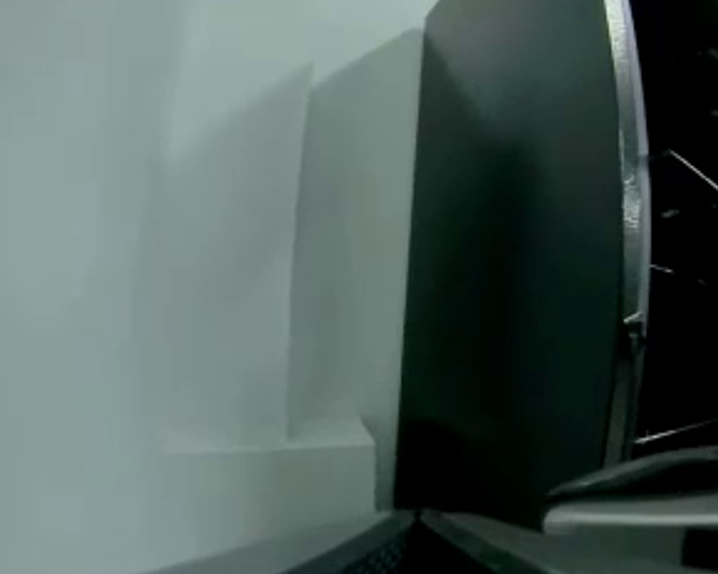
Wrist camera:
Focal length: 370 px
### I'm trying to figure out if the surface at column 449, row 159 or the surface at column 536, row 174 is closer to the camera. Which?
surface at column 536, row 174

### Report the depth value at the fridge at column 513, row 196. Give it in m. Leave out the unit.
0.327

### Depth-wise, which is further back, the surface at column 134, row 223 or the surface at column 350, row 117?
surface at column 350, row 117

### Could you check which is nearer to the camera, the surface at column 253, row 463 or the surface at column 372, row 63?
surface at column 253, row 463

